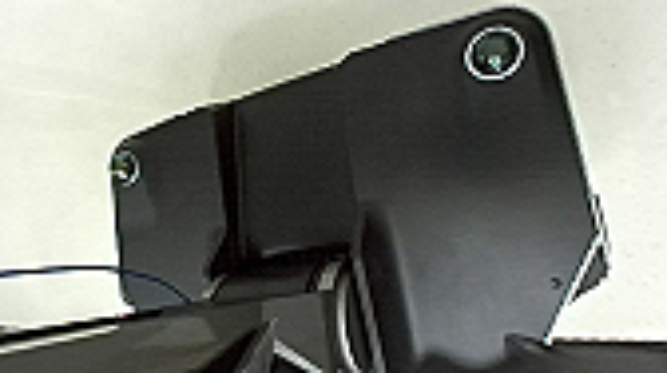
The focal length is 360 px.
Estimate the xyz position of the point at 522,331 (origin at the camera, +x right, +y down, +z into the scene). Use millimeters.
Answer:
(188, 145, 357)

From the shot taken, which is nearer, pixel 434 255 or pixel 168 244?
pixel 434 255

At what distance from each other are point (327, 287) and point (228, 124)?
306 millimetres

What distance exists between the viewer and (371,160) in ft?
1.328

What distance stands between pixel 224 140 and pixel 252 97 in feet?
0.266

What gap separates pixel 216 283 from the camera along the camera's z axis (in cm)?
41.4

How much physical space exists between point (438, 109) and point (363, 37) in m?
0.376

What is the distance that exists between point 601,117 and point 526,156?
309 millimetres

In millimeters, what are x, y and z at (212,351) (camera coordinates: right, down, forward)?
(-71, 97, 210)

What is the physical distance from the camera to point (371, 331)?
35.5cm

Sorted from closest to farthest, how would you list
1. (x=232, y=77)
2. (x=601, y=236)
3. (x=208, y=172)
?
(x=601, y=236)
(x=208, y=172)
(x=232, y=77)

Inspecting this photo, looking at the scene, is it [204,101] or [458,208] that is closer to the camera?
[458,208]

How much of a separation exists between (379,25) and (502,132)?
1.363ft

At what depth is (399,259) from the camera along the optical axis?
1.274ft

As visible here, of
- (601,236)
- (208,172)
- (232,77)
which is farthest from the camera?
(232,77)

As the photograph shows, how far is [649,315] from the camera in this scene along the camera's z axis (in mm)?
544

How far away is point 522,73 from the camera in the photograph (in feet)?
1.172

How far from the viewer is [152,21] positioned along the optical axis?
0.865 metres

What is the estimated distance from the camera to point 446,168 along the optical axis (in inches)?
14.98

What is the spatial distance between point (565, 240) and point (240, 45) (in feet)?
2.333

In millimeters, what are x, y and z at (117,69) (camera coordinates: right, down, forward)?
(-552, -300, 917)

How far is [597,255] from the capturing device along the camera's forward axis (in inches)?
13.54

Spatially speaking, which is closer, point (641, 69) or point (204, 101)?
point (641, 69)
